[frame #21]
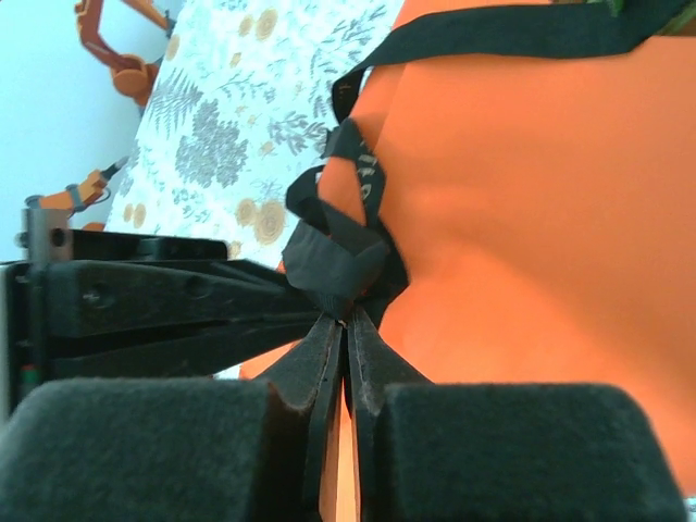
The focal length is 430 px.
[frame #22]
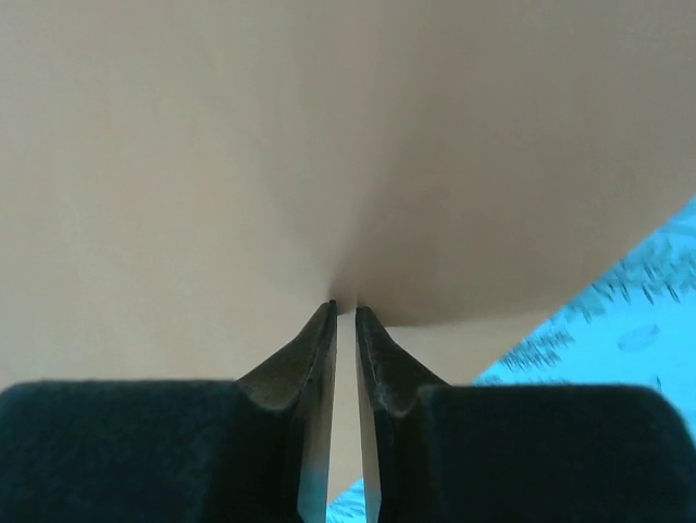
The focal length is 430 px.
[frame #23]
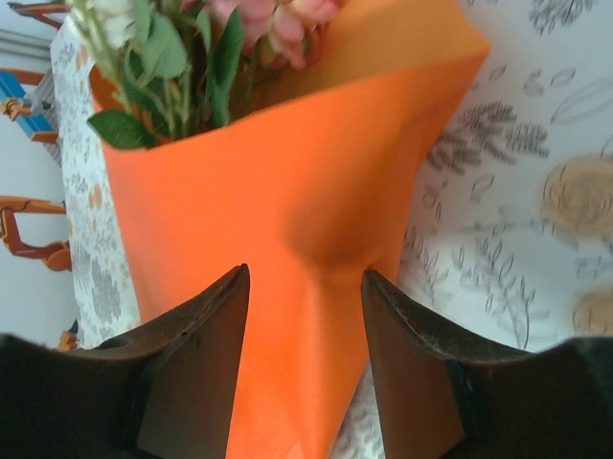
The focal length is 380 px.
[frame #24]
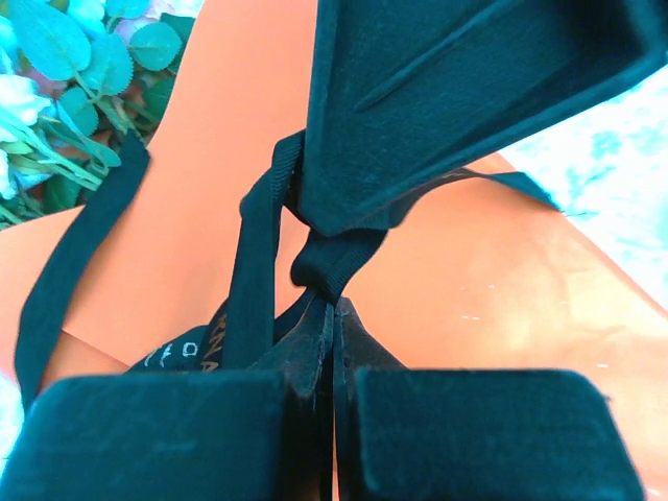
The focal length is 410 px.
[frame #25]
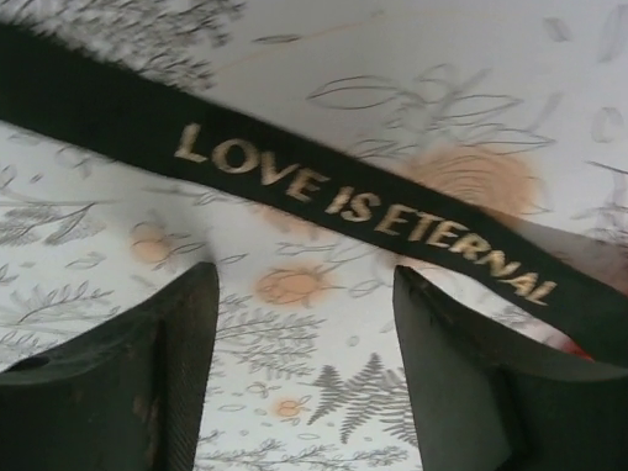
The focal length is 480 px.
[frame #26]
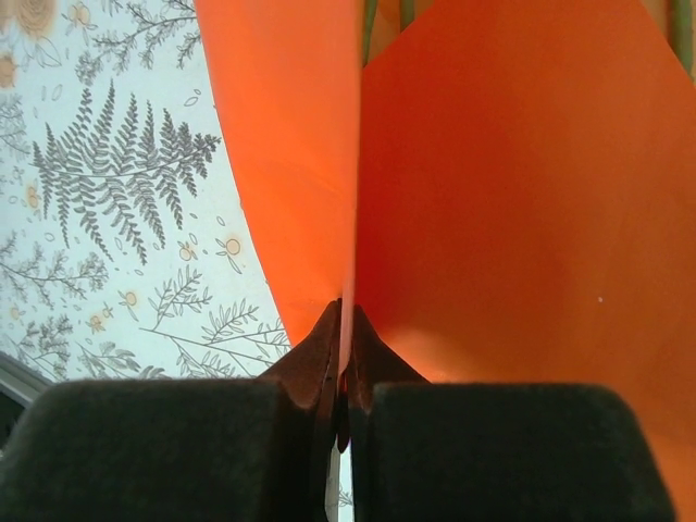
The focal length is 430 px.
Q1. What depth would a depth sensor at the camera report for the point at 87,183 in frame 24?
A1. Looking through the camera, the point at 87,183 in frame 24 is about 23.7 cm away.

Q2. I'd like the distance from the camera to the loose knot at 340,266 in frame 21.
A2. The range from the camera to the loose knot at 340,266 in frame 21 is 15.6 cm.

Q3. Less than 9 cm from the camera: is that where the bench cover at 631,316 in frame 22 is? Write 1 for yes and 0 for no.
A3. 0

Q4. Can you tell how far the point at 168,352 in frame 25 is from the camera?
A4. The point at 168,352 in frame 25 sits 9.8 cm from the camera.

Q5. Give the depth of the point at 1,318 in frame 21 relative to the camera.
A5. The point at 1,318 in frame 21 sits 12.4 cm from the camera.

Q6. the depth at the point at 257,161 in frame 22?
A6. From where the picture was taken, the point at 257,161 in frame 22 is about 13.0 cm away.

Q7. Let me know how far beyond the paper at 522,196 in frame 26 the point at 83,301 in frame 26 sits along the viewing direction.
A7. Behind the paper at 522,196 in frame 26, at a greater camera distance, sits the point at 83,301 in frame 26, by 13.2 cm.

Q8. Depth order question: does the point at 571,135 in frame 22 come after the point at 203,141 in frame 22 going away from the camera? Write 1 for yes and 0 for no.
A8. 0

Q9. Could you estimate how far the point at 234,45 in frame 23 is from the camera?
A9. The distance between the lens and the point at 234,45 in frame 23 is 17.2 cm.

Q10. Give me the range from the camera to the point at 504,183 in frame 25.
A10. The point at 504,183 in frame 25 has a depth from the camera of 13.5 cm.

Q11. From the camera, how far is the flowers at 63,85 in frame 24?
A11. Seen from the camera, the flowers at 63,85 in frame 24 lies at a depth of 24.9 cm.

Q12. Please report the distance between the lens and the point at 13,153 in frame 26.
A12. The distance from the camera to the point at 13,153 in frame 26 is 28.5 cm.

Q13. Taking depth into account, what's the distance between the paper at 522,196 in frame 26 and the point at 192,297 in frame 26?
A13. Going straight from the paper at 522,196 in frame 26 to the point at 192,297 in frame 26 covers 17.3 cm.

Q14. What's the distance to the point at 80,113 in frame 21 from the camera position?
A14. Seen from the camera, the point at 80,113 in frame 21 lies at a depth of 63.3 cm.

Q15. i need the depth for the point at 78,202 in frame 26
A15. The distance from the camera to the point at 78,202 in frame 26 is 26.2 cm.

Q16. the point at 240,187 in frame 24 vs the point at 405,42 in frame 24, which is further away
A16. Between the point at 405,42 in frame 24 and the point at 240,187 in frame 24, the one that lies farther from the camera is the point at 240,187 in frame 24.

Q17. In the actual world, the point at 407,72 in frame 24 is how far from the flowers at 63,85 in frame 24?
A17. Going straight from the point at 407,72 in frame 24 to the flowers at 63,85 in frame 24 covers 25.5 cm.

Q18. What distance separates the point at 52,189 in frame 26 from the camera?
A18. The distance between the lens and the point at 52,189 in frame 26 is 27.2 cm.

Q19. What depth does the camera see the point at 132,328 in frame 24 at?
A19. The point at 132,328 in frame 24 is at a depth of 20.2 cm.

